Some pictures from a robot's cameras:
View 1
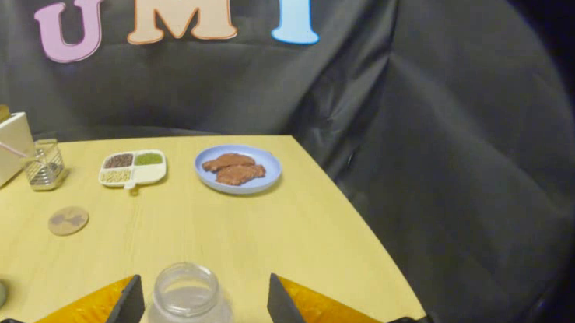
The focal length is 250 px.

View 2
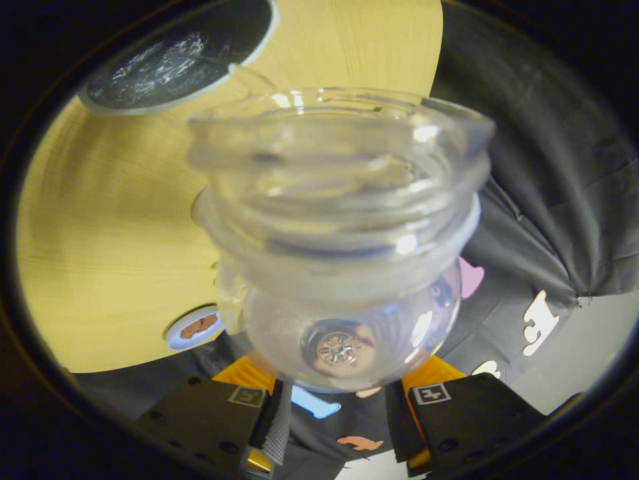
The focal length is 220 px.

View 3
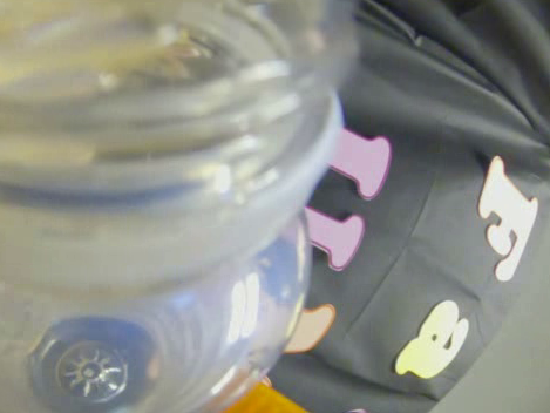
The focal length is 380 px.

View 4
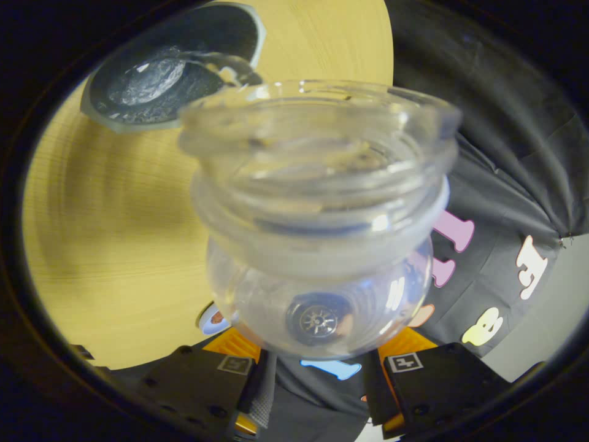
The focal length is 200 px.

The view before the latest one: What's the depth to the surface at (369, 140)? The surface at (369, 140) has a depth from the camera of 93 cm.
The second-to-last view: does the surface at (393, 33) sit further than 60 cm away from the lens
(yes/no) Yes.
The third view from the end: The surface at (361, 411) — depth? The camera is separated from the surface at (361, 411) by 60 cm.
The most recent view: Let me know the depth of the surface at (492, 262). In camera coordinates, the surface at (492, 262) has a depth of 54 cm.
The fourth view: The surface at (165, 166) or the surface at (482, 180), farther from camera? Depth comparison of the surface at (165, 166) and the surface at (482, 180): the farther is the surface at (482, 180).
